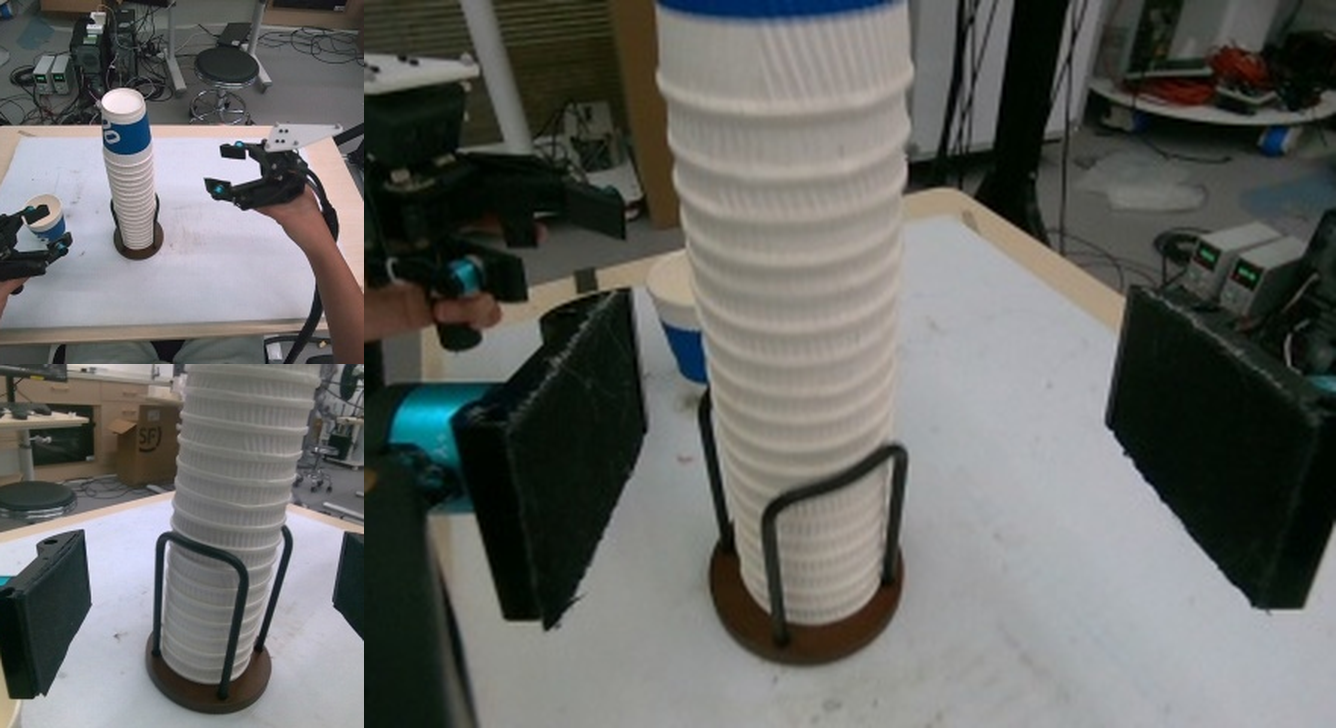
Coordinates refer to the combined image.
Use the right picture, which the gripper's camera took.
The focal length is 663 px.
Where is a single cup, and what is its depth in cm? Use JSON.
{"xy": [675, 314], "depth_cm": 43.2}
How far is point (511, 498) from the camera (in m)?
0.071
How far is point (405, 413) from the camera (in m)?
0.082
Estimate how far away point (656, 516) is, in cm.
40.5
